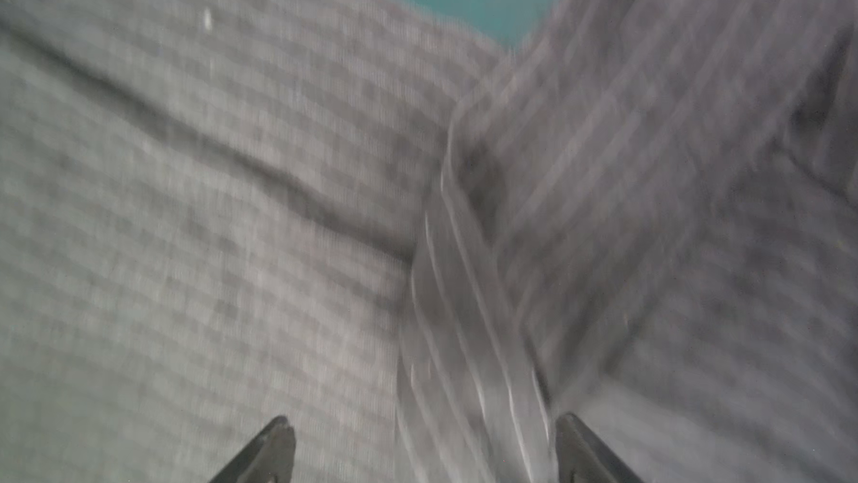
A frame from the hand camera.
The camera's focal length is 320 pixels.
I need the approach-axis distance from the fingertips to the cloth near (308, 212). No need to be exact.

Around 7 cm forward.

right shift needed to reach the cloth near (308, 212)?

No.

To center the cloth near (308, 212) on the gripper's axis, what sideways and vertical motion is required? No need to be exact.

It's 5 cm left and 4 cm up in the gripper's frame.

